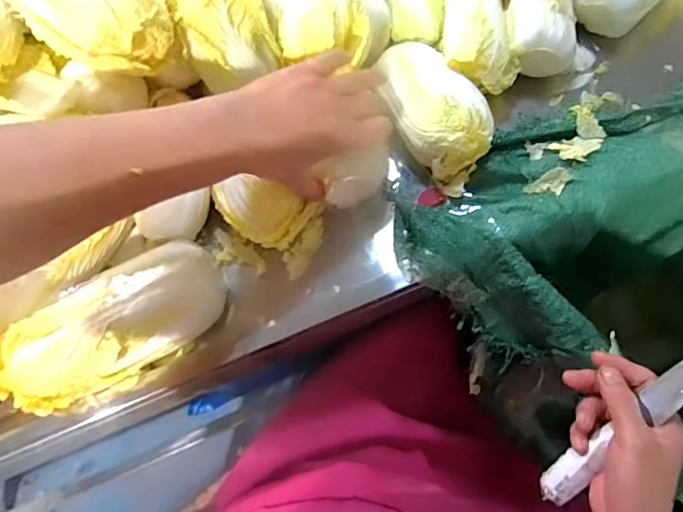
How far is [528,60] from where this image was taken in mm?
456

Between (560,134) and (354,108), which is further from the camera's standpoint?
(560,134)

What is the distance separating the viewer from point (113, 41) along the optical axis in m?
0.352

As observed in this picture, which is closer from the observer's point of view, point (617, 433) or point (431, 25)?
point (617, 433)

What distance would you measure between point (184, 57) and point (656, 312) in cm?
98.9

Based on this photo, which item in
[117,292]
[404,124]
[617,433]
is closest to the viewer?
[617,433]

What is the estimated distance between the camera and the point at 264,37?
41.2cm

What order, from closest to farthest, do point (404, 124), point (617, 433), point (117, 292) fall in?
1. point (617, 433)
2. point (117, 292)
3. point (404, 124)

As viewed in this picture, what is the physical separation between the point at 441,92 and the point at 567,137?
0.136m

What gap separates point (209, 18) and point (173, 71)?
9.4cm

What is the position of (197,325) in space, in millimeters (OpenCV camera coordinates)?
(-114, 54, 435)

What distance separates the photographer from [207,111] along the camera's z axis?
0.327 m

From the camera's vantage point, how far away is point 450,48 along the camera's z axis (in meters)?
0.446

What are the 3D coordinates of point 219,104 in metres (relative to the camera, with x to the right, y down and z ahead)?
(-0.078, -0.100, 0.332)

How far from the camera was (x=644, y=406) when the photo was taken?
1.216 feet

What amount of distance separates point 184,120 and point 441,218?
0.728ft

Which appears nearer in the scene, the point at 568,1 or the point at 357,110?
the point at 357,110

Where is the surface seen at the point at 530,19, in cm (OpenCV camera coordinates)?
(18.2, -22.9, 44.6)

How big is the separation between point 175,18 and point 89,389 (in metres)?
0.285

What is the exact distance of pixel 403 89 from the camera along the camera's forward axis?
17.30 inches

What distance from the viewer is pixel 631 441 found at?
1.147ft

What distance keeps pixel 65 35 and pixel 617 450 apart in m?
0.485

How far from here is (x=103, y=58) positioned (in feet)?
1.201
